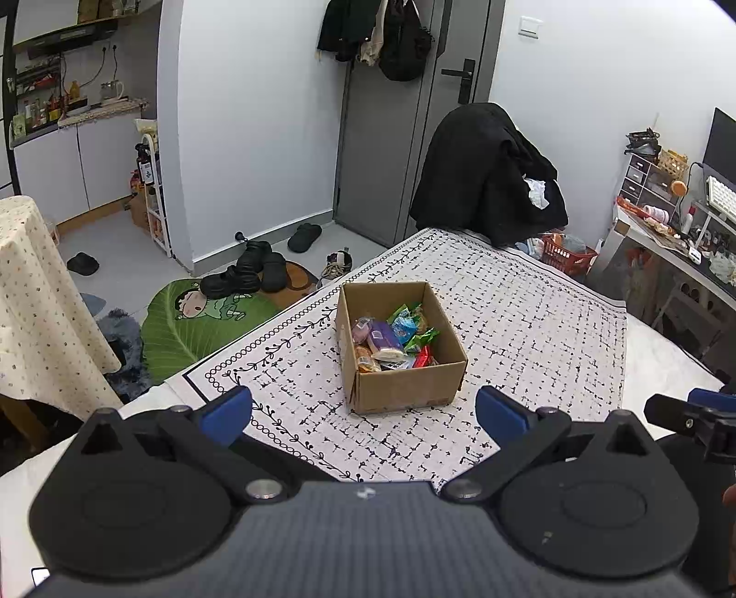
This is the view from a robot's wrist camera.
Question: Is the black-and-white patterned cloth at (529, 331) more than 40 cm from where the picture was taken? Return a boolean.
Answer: true

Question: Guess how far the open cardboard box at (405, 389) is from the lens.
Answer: 44 cm, roughly.

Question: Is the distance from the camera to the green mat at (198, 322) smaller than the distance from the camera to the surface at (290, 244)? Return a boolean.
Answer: true

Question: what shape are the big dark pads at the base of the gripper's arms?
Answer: round, like discs

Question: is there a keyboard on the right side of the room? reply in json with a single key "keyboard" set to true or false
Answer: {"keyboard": true}

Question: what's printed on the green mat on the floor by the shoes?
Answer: it has a cartoon child on it, along with leaf-like vein lines.

